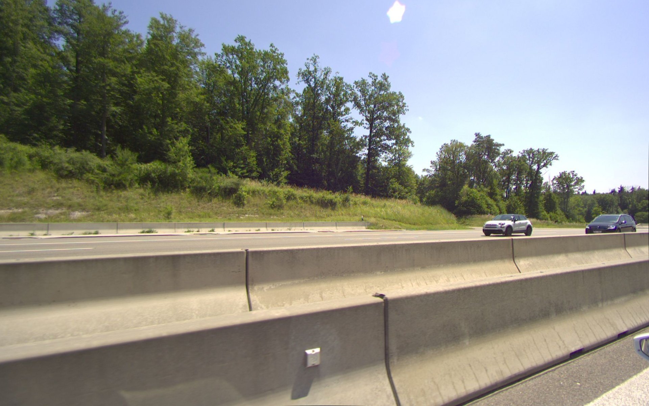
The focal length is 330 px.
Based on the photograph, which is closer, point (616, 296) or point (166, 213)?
point (616, 296)

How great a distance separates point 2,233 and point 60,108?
1074 inches

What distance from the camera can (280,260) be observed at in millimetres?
4611

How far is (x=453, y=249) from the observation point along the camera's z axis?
6.45 m

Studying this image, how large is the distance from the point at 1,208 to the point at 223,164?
73.9 ft

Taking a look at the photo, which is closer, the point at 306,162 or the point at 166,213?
the point at 166,213

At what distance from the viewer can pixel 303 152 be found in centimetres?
5336

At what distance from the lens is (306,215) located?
3016 cm

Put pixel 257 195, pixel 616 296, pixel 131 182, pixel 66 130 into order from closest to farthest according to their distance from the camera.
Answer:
1. pixel 616 296
2. pixel 131 182
3. pixel 257 195
4. pixel 66 130

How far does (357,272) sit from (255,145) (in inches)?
1780

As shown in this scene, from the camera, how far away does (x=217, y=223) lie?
25.6m

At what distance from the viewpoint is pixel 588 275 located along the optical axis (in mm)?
4067

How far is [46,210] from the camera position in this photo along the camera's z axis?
23.2 meters

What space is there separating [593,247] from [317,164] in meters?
44.1

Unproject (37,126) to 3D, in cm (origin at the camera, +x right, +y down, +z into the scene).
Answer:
(-3056, -799, 3510)

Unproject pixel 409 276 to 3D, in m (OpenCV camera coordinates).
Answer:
(1.41, 1.18, 5.72)

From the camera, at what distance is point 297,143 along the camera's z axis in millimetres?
56943

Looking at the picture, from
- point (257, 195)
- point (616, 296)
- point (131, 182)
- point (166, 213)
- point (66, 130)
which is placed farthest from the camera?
point (66, 130)

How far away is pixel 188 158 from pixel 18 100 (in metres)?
19.6

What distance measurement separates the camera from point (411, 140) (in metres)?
51.8

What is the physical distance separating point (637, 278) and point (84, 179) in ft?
108

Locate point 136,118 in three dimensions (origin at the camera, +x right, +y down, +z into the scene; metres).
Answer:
(-24.25, -10.56, 42.33)

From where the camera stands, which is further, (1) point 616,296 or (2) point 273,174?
(2) point 273,174
